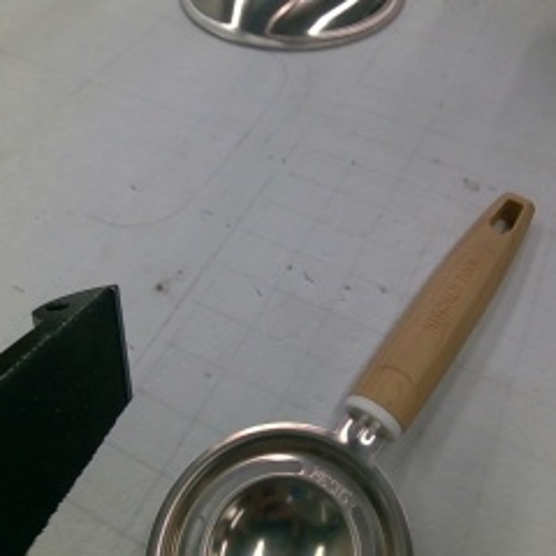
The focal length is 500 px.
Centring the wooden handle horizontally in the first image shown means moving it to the left.
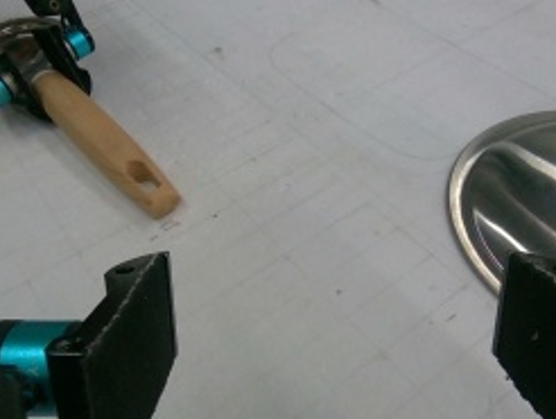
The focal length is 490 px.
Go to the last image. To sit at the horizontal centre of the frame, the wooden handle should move right.
